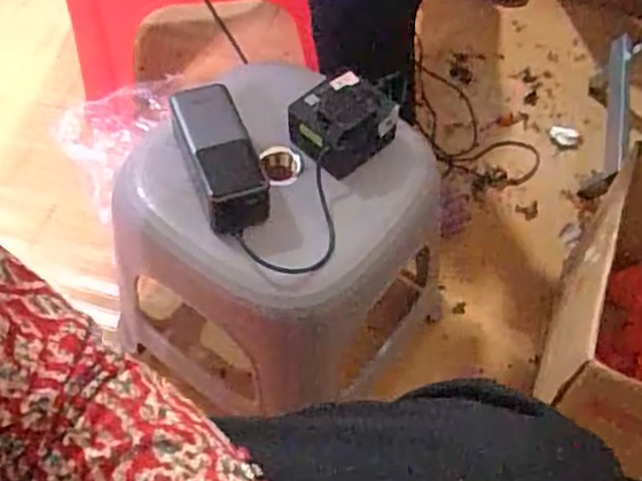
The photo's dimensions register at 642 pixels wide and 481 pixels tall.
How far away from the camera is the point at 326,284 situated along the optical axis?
595 mm

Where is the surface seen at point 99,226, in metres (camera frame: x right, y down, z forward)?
(-0.297, -0.019, 0.974)

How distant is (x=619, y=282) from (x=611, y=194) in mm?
136

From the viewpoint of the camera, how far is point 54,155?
1058 millimetres

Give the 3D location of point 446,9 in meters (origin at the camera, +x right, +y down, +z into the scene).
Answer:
(0.223, -0.410, 1.285)

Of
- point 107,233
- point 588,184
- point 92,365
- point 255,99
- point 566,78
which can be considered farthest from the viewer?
point 566,78

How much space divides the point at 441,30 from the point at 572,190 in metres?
0.391

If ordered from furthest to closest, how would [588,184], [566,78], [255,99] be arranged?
[566,78], [588,184], [255,99]

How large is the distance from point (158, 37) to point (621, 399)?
937 millimetres

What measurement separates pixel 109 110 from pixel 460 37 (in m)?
0.615

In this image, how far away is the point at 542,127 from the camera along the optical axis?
1.140 meters

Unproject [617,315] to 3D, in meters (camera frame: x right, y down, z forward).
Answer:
(0.378, 0.096, 0.929)

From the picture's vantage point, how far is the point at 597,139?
1122mm

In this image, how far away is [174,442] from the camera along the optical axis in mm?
292

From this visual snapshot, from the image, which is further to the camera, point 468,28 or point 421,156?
point 468,28

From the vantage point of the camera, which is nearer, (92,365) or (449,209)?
(92,365)

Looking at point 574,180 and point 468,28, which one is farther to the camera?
point 468,28

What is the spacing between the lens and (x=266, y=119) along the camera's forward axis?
76.4cm

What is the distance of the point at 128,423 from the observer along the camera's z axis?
294mm

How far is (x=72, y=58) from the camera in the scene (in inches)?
46.03

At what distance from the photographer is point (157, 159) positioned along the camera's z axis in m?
0.657

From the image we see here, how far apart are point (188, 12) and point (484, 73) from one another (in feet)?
1.687

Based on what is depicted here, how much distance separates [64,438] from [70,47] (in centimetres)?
101.5
